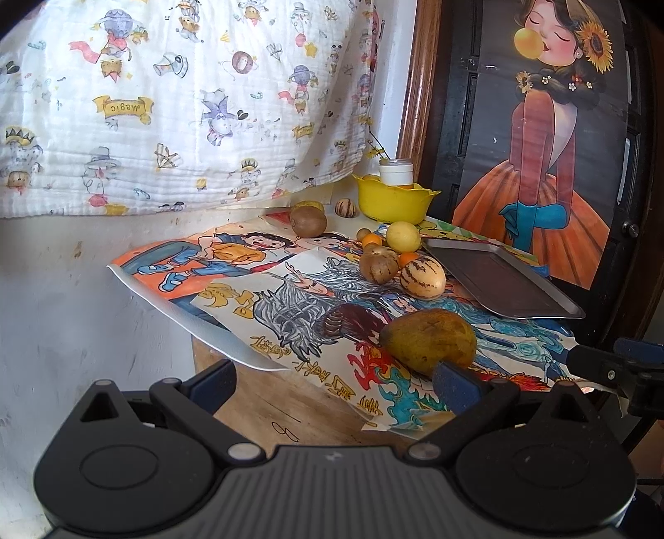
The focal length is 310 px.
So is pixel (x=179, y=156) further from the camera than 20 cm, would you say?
Yes
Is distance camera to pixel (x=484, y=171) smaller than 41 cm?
No
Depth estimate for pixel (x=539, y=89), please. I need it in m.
~0.712 m
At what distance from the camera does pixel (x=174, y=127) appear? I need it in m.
~0.283 m
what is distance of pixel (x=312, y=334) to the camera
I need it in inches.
~9.3 in
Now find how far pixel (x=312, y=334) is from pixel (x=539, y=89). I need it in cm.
~111.8 cm
